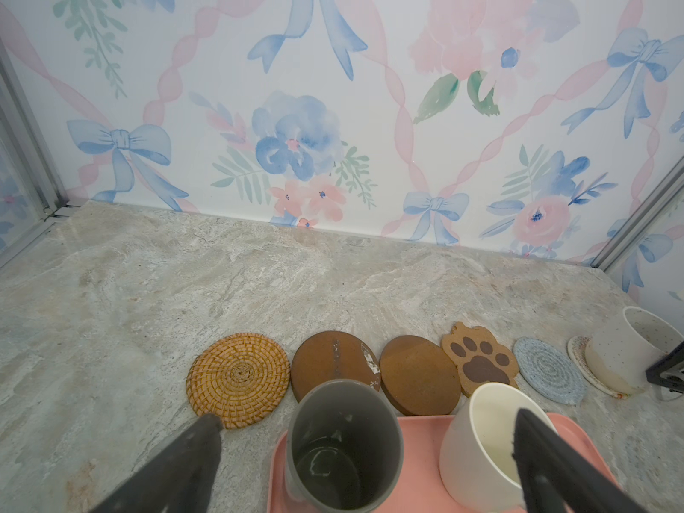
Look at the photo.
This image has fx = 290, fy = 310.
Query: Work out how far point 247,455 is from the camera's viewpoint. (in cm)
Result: Roughly 28 centimeters
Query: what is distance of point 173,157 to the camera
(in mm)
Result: Roughly 518 millimeters
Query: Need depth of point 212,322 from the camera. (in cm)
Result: Roughly 38 centimeters
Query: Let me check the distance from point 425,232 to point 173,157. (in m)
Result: Roughly 0.50 meters
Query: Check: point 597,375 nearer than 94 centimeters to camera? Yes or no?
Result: Yes
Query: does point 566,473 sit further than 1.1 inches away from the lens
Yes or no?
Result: Yes
